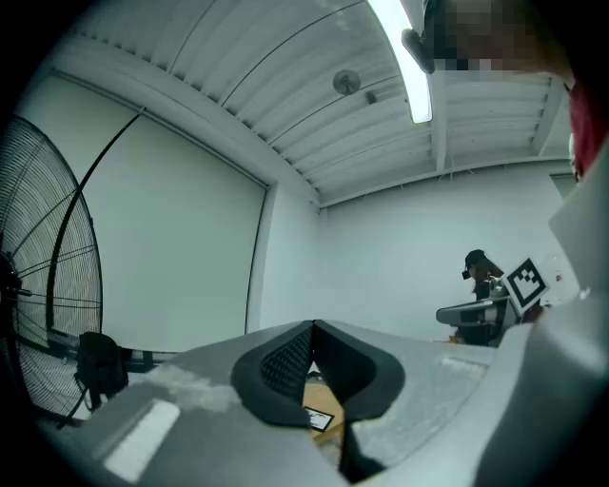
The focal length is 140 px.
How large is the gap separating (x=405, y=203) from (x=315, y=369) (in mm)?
2588

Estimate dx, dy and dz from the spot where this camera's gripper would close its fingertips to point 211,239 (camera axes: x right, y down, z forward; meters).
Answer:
(-0.870, -0.107, 1.058)

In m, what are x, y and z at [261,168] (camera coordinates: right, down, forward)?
(-0.528, -0.892, 1.518)

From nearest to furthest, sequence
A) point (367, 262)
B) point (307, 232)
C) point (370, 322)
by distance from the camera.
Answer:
point (370, 322)
point (367, 262)
point (307, 232)

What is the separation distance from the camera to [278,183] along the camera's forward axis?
1.73m

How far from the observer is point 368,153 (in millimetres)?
1538

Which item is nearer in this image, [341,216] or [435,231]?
[435,231]

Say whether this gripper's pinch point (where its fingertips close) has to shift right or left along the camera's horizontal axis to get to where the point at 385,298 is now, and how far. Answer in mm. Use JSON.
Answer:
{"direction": "right", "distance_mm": 934}

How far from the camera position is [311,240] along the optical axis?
211.9 centimetres

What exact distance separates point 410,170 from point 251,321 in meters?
2.64

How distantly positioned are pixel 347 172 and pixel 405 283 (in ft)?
5.40

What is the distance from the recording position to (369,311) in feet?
5.20

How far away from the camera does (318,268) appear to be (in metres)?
2.13

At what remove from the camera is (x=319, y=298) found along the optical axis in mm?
2022

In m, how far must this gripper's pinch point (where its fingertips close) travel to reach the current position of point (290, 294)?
1.58

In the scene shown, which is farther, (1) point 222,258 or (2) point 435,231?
(2) point 435,231

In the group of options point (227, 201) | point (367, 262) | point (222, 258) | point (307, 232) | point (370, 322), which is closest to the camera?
point (222, 258)

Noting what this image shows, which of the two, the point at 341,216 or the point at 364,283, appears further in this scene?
the point at 341,216

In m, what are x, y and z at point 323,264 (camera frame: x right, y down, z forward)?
(0.250, 0.301, 2.154)

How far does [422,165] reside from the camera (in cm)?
146.0

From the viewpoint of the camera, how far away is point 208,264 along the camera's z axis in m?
1.12

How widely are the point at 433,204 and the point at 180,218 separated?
108.05 inches

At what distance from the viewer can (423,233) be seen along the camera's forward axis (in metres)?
1.46

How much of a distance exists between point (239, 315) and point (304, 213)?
1569 millimetres

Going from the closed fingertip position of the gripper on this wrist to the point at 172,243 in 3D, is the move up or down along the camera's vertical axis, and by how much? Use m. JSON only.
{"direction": "up", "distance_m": 0.063}

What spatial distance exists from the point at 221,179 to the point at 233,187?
16.2cm

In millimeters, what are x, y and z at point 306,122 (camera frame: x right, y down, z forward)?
(3, -1305, 1247)
